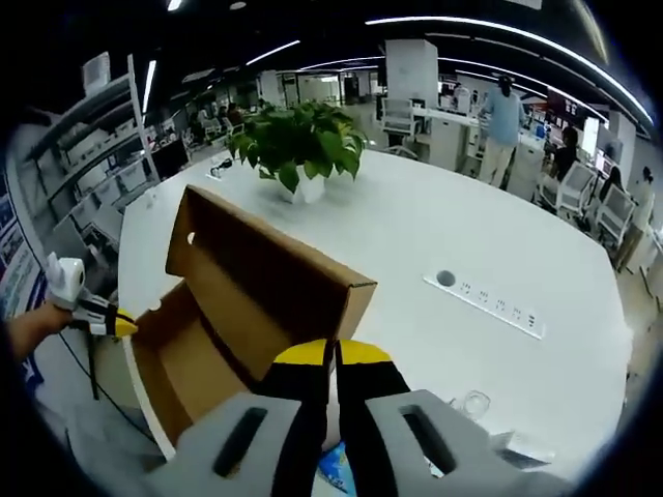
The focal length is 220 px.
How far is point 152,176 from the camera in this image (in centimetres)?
141.1

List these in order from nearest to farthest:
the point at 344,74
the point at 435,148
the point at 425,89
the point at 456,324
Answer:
the point at 456,324, the point at 435,148, the point at 425,89, the point at 344,74

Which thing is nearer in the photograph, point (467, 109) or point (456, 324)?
point (456, 324)

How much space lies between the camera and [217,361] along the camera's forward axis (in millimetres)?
281

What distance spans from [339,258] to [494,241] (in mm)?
396

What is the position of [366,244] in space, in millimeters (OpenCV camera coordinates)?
(73, 0, 475)

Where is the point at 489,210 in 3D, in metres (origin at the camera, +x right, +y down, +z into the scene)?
(0.482, -0.106, 0.541)

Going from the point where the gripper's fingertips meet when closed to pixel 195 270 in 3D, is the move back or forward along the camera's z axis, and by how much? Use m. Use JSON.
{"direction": "forward", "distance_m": 0.144}

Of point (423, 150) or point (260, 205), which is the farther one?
point (423, 150)

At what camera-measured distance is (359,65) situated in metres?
4.326

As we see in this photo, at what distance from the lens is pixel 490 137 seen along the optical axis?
1.696m

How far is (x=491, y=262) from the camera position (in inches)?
15.47

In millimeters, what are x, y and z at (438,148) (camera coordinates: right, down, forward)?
(1424, -1297, 2483)

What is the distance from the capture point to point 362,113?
476.4cm

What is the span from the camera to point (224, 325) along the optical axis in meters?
0.218

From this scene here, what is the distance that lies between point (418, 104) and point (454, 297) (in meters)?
4.088

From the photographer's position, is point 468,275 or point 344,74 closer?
point 468,275

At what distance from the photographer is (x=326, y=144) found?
1.513ft

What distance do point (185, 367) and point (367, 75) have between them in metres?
6.372

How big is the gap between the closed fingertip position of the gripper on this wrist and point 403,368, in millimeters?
206

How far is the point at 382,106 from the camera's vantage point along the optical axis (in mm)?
2627

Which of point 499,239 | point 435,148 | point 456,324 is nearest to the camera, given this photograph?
point 456,324

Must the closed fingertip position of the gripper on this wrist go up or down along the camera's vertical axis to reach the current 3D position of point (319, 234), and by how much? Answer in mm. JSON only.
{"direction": "up", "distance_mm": 80}

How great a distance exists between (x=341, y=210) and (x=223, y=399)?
51.4 centimetres

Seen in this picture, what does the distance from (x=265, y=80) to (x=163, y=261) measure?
671.4 cm

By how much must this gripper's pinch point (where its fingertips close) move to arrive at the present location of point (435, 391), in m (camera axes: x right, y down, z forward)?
(0.132, 0.150, 0.101)

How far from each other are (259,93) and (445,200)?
6661 mm
